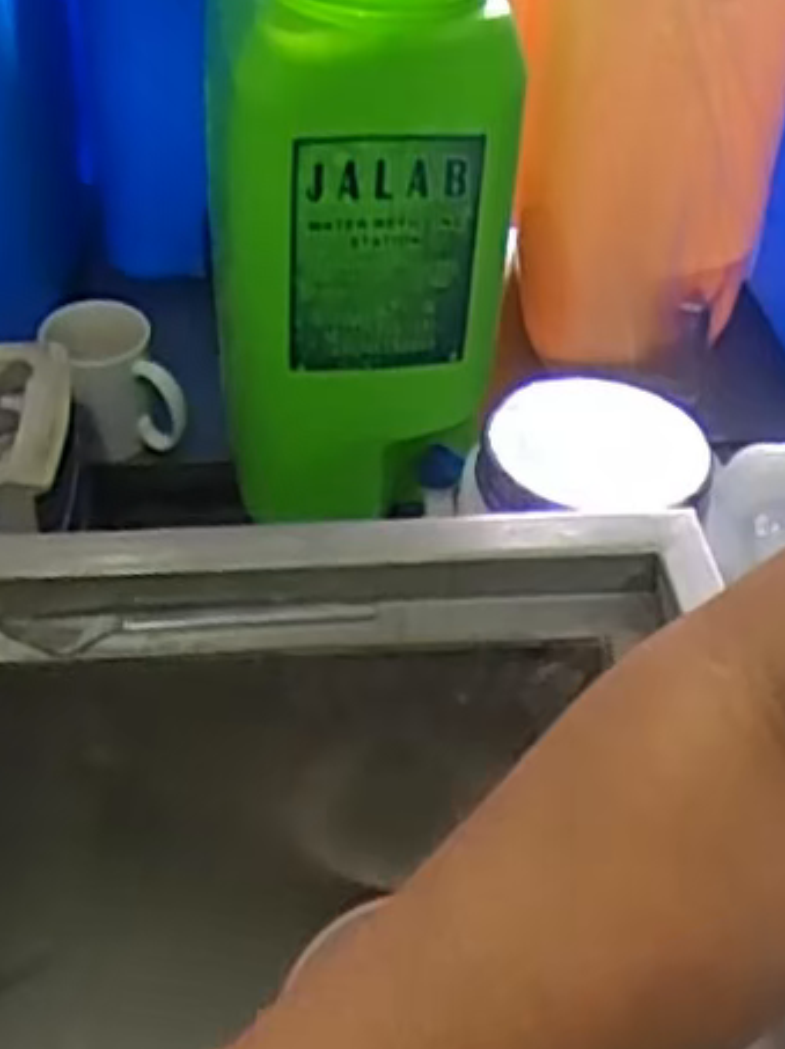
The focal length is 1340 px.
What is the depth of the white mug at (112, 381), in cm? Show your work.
Edge pixels: (80, 300), (153, 455)
Actual span ≈ 12.5 cm
Span in the image = √((153 - 80)² + (455 - 300)²) = 171 px
Distance from the camera = focal length · actual span / span in the image = 1340 · 12.5 / 171 = 98.0 cm
